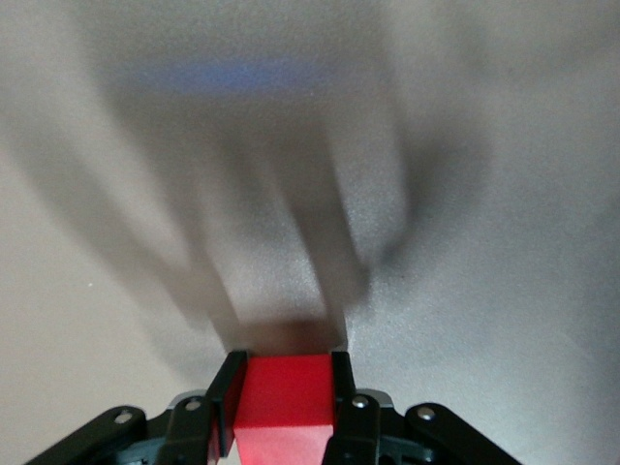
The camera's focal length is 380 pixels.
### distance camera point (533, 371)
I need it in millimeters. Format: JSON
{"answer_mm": 167}

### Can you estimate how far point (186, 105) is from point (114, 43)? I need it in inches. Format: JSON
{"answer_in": 0.9}

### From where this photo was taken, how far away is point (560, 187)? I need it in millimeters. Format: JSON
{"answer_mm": 121}

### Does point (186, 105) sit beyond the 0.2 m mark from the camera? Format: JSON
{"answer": false}

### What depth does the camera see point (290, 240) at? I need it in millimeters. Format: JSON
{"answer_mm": 130}

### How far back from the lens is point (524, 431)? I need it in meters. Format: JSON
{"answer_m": 0.191}

